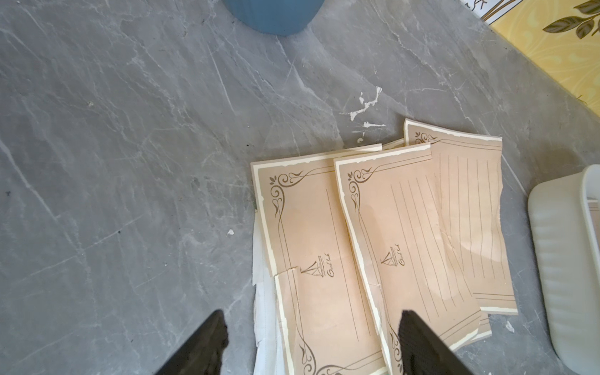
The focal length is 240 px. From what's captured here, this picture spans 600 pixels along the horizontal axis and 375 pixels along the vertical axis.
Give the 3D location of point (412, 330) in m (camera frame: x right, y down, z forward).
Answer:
(0.039, 0.046, 0.080)

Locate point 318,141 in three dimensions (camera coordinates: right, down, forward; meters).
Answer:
(0.019, -0.043, 0.239)

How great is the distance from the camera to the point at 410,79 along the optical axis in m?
0.292

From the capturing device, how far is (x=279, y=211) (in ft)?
0.667

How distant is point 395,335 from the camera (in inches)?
7.75

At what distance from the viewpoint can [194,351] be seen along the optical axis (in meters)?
0.075

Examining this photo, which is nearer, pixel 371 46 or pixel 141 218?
pixel 141 218

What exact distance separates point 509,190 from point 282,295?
0.332m

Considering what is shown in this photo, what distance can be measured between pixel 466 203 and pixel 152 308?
0.310 metres

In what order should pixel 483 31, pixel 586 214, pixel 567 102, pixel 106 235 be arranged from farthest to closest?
pixel 567 102 > pixel 483 31 > pixel 586 214 > pixel 106 235

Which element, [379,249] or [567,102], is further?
[567,102]

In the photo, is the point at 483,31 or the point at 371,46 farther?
the point at 483,31

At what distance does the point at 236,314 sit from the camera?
18.9cm

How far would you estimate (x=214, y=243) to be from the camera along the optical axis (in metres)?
0.193

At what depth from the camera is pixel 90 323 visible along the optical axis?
0.163 m

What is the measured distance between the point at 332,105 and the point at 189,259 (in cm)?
18.9

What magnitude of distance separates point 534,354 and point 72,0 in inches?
22.21

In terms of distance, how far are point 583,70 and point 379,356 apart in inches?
23.10

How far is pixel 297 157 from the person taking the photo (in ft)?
0.704

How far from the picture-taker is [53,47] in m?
0.185

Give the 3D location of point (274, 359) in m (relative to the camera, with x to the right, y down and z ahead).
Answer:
(-0.019, 0.124, 0.184)

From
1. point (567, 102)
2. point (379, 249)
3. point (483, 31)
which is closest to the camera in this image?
point (379, 249)

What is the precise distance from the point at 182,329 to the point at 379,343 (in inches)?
6.23
